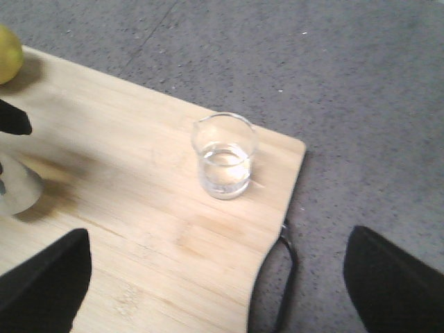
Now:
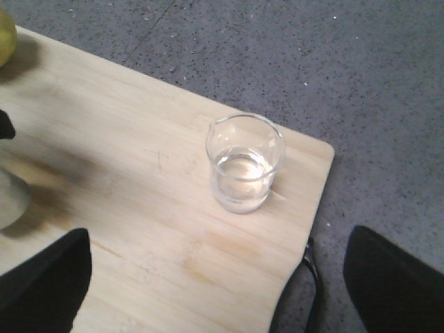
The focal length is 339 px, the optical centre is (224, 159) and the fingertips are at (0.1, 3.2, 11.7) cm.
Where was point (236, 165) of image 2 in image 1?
[220, 158]
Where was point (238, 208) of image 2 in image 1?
[222, 195]
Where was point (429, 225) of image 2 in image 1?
[391, 208]
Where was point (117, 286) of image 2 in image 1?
[120, 261]
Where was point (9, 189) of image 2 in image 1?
[26, 179]
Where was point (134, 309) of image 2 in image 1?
[135, 279]
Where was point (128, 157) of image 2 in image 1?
[125, 155]
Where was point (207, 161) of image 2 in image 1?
[195, 157]
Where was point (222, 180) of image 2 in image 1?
[207, 170]
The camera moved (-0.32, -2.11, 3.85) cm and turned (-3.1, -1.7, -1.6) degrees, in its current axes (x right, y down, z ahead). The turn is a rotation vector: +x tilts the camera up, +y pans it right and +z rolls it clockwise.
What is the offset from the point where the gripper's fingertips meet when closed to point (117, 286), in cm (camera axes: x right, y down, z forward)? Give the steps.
In image 1: (120, 261)
Lens distortion: small
With the camera's turn undone = (120, 261) rotated by (3.1, 1.7, 1.6) degrees = (130, 238)
Disparity in y = 238 - 286 = -48 px
Pixels from centre = 238 - 159 = 79 px
Depth = (focal length * move down - pixels from centre * move ahead) / disparity = (339 * (-2.11) - 79 * 3.85) / (-48) = (-715.29 - 304.15) / (-48) = -1019.44 / (-48) = 21.2 cm
Right of the camera = (x - centre x) * depth / focal length = (117 - 224) * 21.2 / 339 = -6.7 cm
Down from the camera = (y - centre y) * depth / focal length = (286 - 159) * 21.2 / 339 = 7.9 cm
From the fingertips = (right, down, depth) - fingertips = (-6.7, 7.9, 21.2) - (0.1, 3.2, 11.7) = (-6.8, 4.7, 9.5) cm
Is that point where the fingertips would close? no
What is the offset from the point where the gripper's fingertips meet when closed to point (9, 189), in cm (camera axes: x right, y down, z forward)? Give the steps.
In image 1: (26, 179)
Lens distortion: small
With the camera's turn undone = (26, 179) rotated by (3.1, 1.7, 1.6) degrees = (39, 155)
Disparity in y = 155 - 189 = -34 px
Pixels from centre = 155 - 159 = -4 px
Depth = (focal length * move down - pixels from centre * move ahead) / disparity = (339 * (-2.11) - (-4) * 3.85) / (-34) = (-715.29 - (-15.4)) / (-34) = -699.89 / (-34) = 20.6 cm
Right of the camera = (x - centre x) * depth / focal length = (9 - 224) * 20.6 / 339 = -13.1 cm
Down from the camera = (y - centre y) * depth / focal length = (189 - 159) * 20.6 / 339 = 1.8 cm
From the fingertips = (right, down, depth) - fingertips = (-13.1, 1.8, 20.6) - (0.1, 3.2, 11.7) = (-13.2, -1.4, 8.9) cm
Is that point where the fingertips would close? no
